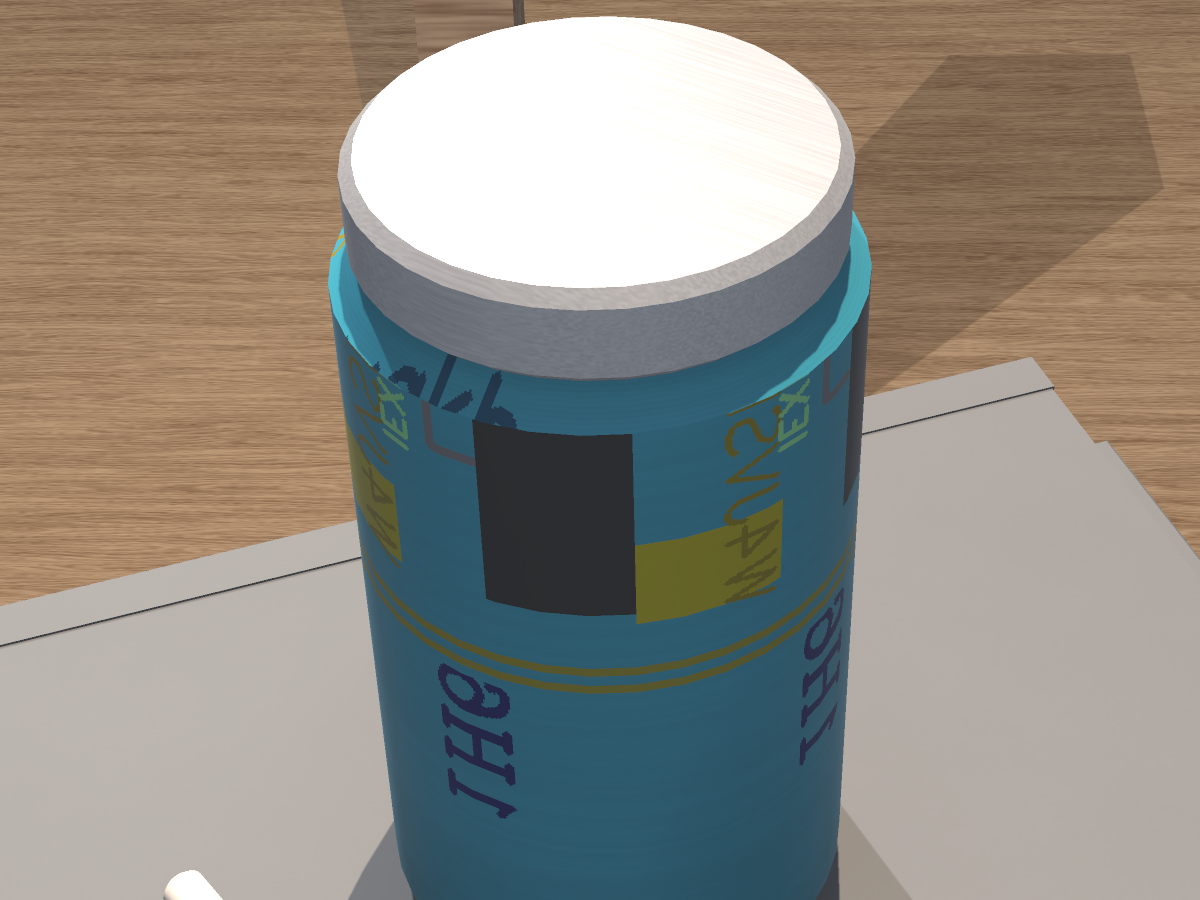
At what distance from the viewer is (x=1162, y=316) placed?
2.680 m

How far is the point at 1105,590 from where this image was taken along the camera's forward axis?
1.529 ft

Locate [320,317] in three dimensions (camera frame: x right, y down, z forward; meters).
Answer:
(-0.315, -0.149, 2.718)

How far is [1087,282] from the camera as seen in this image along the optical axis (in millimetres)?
2731

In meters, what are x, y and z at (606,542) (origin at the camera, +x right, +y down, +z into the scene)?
(0.001, 0.012, 0.325)

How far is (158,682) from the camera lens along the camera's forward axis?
0.454 m

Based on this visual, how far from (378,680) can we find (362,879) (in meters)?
0.052

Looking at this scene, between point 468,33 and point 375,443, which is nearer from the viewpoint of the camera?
point 375,443

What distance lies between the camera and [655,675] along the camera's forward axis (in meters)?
0.342

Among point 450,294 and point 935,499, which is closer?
point 450,294

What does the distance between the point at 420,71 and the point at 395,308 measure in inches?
1.71

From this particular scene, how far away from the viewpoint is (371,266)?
319 mm

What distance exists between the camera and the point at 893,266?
2764mm

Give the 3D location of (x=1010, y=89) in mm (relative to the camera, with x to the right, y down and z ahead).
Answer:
(518, -455, 3043)

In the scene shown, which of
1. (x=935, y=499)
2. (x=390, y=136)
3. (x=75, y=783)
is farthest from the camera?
(x=935, y=499)

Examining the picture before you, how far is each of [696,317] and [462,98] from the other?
0.055 metres

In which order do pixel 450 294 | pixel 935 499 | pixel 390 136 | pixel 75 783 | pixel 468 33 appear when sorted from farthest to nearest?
pixel 468 33
pixel 935 499
pixel 75 783
pixel 390 136
pixel 450 294

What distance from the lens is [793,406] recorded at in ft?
1.057

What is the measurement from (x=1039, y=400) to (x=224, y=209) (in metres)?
2.452

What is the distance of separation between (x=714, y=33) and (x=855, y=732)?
147 mm

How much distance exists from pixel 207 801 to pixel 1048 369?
2.257 meters

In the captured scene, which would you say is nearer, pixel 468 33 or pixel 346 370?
pixel 346 370

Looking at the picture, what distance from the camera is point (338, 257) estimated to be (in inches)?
13.44
